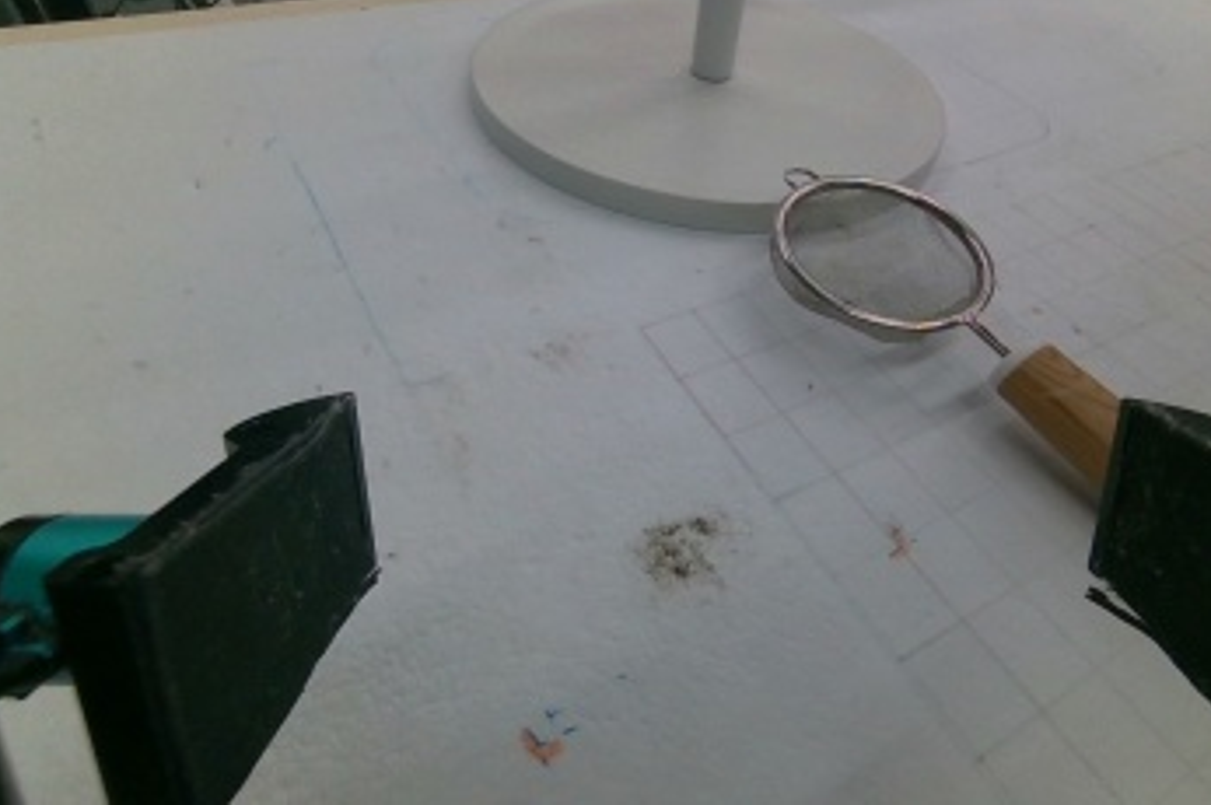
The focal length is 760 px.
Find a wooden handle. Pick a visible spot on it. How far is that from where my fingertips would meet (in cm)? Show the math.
Where the fingertips would meet: pixel (719, 434), depth ≈ 11.4 cm
Wooden handle: pixel (1055, 393), depth ≈ 20.1 cm
Ahead = object depth − fingertip depth = 20.1 − 11.4 = 8.7 cm
Right of the fingertips ≈ 9.7 cm
Down from the fingertips ≈ -0.5 cm
Total distance = √(ahead² + right² + down²) = √(8.7² + 9.7² + (-0.5)²) = 13.0 cm
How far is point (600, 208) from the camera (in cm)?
27.8
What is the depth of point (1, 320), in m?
0.213
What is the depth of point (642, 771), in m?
0.149
